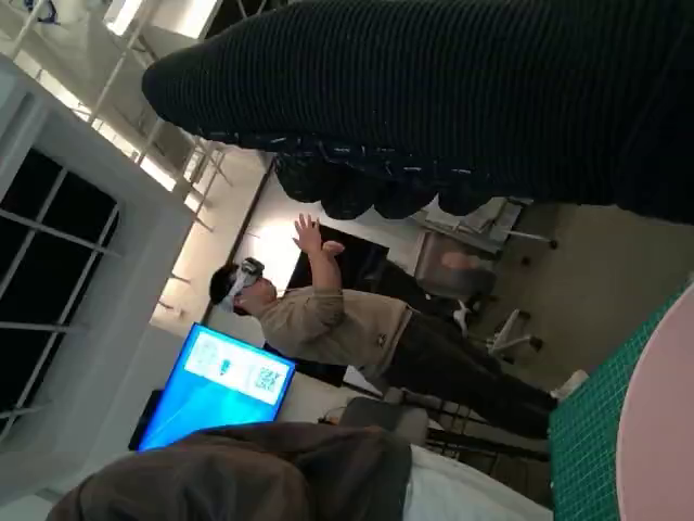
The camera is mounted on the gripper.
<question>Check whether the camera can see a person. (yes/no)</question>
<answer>Yes.</answer>
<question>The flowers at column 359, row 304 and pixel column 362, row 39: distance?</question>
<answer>I can't see the flowers here.</answer>
